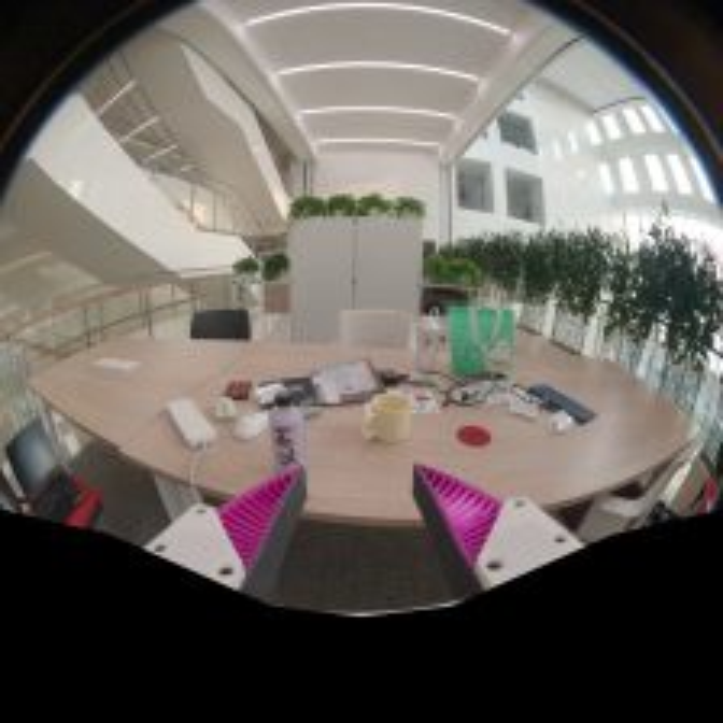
> Find the distance between the yellow mug at pixel (388, 414) and the camera.
2.0 feet
> Distance from camera to the counter at pixel (130, 395): does it exceed 1 foot? Answer yes or no.
yes
> If I'm looking through this camera, how far away is the point at (195, 237)?
12.2 feet
> The point at (208, 285) is how far from the camera?
14.8 feet
> Taking depth into account, what's the distance between the point at (208, 285) and the point at (195, 237)?
3.4 feet
> Calculate the distance from the counter at pixel (130, 395) to the yellow mug at pixel (388, 414).
3.0 feet
> Camera-to-point at (405, 162) range?
22.0 feet
> How far into the scene is the point at (498, 175), counting from the camera?
18.5 feet
